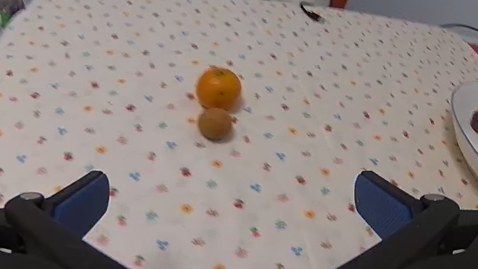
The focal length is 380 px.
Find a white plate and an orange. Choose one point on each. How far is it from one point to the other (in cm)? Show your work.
White plate: at (472, 96), depth ≈ 36.8 cm
Orange: at (218, 84), depth ≈ 29.8 cm
Difference in the image plane ≈ 28.7 cm
Depth difference = 36.8 - 29.8 = 7.0 cm
Distance = √(difference in the image plane² + depth difference²) = √(28.7² + 7.0²) = 29.5 cm
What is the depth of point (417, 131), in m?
0.342
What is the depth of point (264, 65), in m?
0.382
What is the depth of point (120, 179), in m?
0.239
